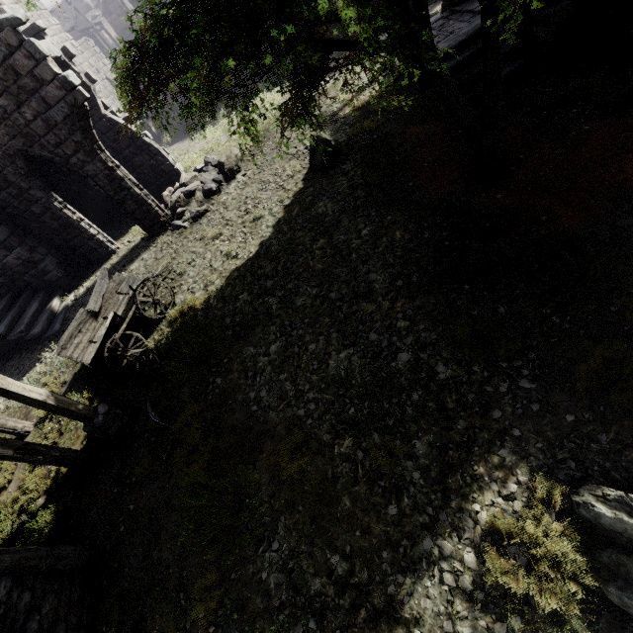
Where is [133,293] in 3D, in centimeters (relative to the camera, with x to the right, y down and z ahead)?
(-548, -69, 946)

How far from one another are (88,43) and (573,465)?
38.4 m

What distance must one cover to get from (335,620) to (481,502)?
8.54ft

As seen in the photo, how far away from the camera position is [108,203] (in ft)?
50.6

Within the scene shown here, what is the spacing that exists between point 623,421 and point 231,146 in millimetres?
17612

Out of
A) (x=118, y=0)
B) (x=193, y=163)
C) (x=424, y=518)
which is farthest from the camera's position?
(x=118, y=0)

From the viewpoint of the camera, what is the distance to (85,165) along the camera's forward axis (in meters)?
11.2

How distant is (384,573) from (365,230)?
7203 millimetres

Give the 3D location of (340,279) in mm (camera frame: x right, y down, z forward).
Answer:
(607, -930, 7934)

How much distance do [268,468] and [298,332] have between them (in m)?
2.97

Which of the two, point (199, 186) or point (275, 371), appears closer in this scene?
point (275, 371)

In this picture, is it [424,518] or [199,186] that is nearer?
[424,518]

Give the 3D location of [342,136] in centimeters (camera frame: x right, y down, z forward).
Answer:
(100, -683, 1204)

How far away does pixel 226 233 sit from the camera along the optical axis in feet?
37.1

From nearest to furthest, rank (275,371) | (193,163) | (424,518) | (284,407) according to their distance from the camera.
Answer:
(424,518), (284,407), (275,371), (193,163)

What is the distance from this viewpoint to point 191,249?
11664 mm

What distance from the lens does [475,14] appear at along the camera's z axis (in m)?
10.9

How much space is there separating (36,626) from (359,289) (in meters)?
8.52

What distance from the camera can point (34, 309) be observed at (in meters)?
12.7

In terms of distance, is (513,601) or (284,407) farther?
(284,407)

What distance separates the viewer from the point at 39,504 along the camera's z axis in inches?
319

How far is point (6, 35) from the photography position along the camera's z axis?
337 inches

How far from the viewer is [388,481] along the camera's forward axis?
16.6 ft
